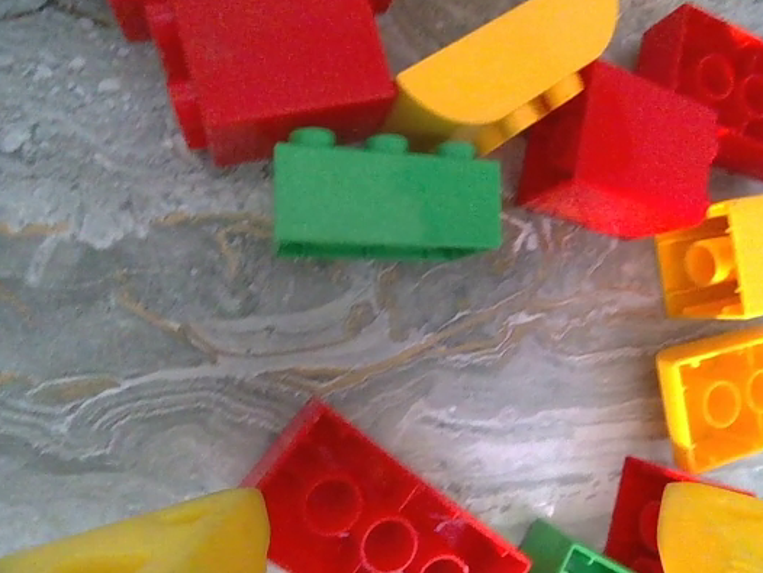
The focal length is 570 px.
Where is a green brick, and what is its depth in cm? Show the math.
Location: (379, 200)
Edge pixels: (276, 191), (500, 197)
Apparent span = √((500 − 276)² + (197 − 191)²) = 224 px
Real span ≈ 4.7 cm
Depth = focal length × real span ÷ apparent span = 570 × 4.7 ÷ 224 = 12.0 cm
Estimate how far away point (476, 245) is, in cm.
12.4
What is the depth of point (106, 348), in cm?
12.7
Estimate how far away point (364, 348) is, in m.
0.147
